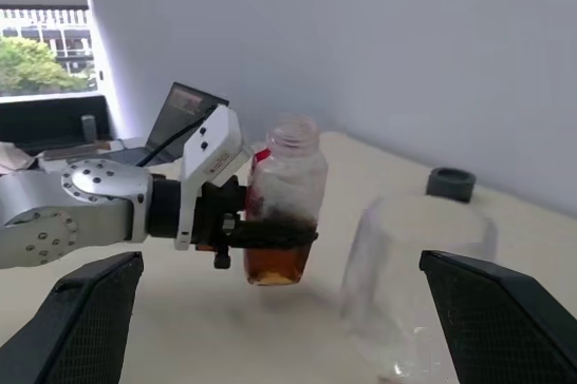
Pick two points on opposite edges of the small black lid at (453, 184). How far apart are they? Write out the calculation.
True span: about 6.2 cm
Endpoints: (429, 179), (472, 188)
Apparent span = sqrt((472 - 429)^2 + (188 - 179)^2) = 44 px
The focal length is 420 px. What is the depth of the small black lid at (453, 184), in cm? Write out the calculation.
Depth = focal length * true span / apparent span = 420 * 6.2 / 44 = 59.2 cm
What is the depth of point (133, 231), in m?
0.33
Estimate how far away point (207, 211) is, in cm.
33.9
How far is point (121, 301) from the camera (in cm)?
8.7
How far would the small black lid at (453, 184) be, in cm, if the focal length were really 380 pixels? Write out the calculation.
Depth = focal length * true span / apparent span = 380 * 6.2 / 44 = 53.5 cm
